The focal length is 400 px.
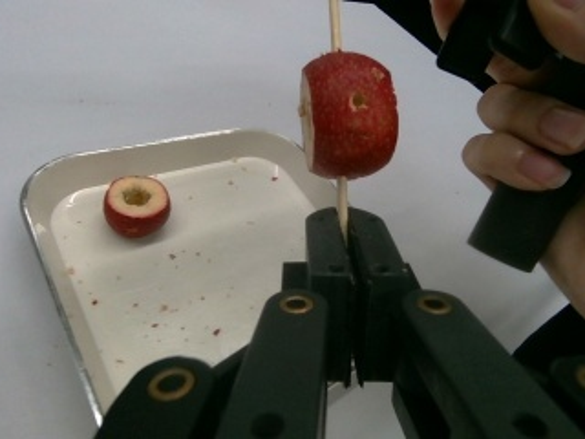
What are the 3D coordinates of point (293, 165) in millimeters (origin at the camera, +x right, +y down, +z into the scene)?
(1, -34, 250)

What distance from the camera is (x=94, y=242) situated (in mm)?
181

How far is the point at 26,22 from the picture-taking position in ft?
0.909

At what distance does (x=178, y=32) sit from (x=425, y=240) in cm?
26.1

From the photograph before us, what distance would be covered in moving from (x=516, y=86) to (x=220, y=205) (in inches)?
5.86

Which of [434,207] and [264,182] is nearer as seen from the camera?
[264,182]

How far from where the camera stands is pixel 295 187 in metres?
0.247

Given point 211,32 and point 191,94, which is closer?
point 191,94

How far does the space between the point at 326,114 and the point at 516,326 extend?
0.691 ft

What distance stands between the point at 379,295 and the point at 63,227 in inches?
6.35

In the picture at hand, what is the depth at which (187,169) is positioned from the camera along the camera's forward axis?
0.229 metres

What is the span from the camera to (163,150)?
21.6 centimetres

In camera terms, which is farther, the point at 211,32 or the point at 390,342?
the point at 211,32

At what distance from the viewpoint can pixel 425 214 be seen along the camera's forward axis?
27.5 centimetres

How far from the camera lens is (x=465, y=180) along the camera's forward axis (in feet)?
1.052

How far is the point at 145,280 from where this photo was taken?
17.6cm

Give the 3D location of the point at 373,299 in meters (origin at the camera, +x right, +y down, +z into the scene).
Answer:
(0.015, 0.015, 0.075)
